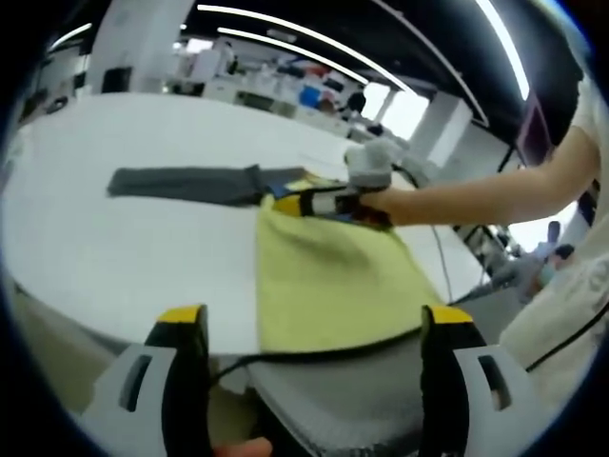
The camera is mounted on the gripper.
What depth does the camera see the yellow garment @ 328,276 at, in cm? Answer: Depth: 29.3 cm.
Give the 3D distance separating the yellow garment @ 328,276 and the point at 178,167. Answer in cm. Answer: Estimated: 35.7 cm.
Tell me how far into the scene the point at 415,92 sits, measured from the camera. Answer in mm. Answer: That's 4954 mm.
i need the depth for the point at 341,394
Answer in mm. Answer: Around 159 mm.
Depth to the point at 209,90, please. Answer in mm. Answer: About 1726 mm.
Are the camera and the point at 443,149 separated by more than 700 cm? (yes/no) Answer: No.
